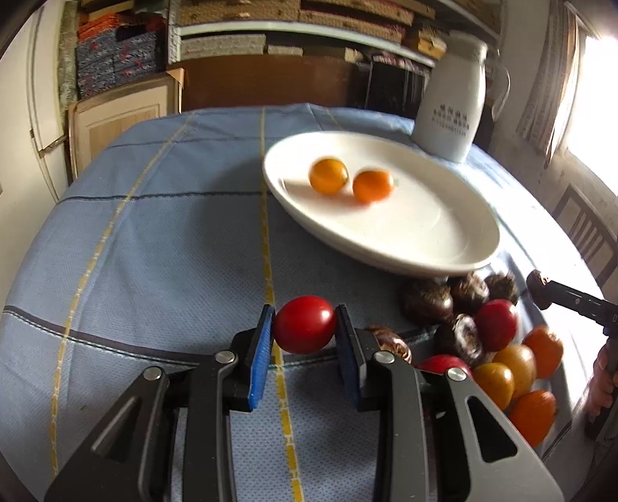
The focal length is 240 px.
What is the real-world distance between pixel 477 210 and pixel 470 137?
28.5 cm

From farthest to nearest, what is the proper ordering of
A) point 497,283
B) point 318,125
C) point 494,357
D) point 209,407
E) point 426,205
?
point 318,125
point 426,205
point 497,283
point 494,357
point 209,407

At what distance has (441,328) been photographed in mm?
133

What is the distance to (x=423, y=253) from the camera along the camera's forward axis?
0.627 feet

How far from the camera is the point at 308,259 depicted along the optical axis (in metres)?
0.182

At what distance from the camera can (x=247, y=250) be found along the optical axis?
180 millimetres

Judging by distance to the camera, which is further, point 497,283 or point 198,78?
point 198,78

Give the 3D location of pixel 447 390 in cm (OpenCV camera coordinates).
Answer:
(4.4, 4.4, 5.8)

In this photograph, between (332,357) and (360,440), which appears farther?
(332,357)

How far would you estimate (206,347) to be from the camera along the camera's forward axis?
0.124m

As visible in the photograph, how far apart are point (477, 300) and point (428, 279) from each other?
0.161 feet

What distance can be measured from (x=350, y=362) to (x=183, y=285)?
12.4 cm

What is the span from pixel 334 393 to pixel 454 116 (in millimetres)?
501

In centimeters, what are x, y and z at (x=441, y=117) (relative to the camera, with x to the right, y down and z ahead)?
(26.5, -26.5, 37.5)

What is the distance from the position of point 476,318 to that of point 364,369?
122 millimetres

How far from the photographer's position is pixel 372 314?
0.509ft

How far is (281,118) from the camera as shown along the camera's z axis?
44.0cm

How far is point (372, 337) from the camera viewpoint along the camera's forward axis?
9.4 cm

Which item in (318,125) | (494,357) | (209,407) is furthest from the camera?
(318,125)

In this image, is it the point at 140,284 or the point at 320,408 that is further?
the point at 140,284

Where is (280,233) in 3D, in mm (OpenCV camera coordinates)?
(-23, -14, 198)

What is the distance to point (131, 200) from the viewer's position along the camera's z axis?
0.205 metres

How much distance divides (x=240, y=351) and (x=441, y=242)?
20.0cm
